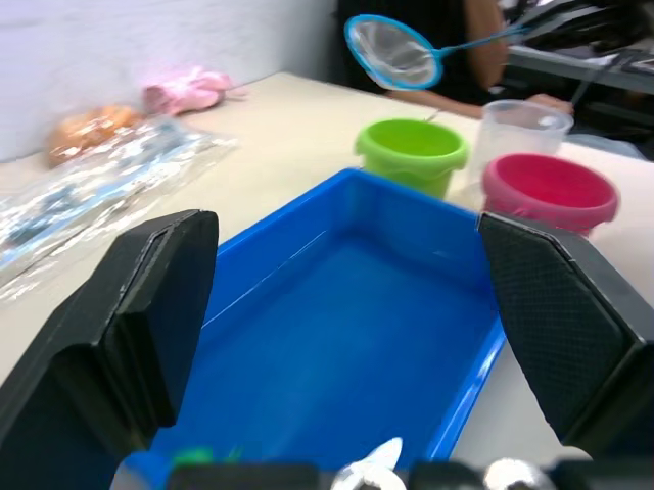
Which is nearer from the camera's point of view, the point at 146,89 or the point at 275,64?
the point at 146,89

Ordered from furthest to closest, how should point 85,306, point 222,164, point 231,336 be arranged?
point 222,164 → point 231,336 → point 85,306

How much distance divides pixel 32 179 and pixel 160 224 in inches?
21.80

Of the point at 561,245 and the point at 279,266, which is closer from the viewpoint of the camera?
the point at 561,245

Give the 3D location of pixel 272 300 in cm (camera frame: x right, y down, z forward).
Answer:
(-4.3, 4.8, 33.2)

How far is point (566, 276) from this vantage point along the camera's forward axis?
67mm

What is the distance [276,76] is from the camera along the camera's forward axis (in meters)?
0.934

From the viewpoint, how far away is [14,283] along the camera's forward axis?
347 mm

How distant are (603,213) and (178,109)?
2.092 feet

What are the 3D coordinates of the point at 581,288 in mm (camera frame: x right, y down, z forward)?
(42, 7, 64)

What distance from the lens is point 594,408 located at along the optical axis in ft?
0.205

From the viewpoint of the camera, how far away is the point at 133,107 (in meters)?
0.624

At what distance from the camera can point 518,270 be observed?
8.1 centimetres

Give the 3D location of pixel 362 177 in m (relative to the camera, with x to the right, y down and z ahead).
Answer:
(0.036, -0.062, 0.380)

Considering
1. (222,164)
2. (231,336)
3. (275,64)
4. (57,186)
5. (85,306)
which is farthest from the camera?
(275,64)

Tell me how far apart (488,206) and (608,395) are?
1.140 feet

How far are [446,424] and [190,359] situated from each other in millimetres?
161

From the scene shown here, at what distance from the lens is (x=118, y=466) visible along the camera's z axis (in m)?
0.066

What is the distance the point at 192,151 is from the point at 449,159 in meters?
0.351

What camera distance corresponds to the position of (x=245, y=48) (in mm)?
789

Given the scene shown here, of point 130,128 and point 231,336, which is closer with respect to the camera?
point 231,336

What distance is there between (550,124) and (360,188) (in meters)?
0.274

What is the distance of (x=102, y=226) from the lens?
1.383 ft
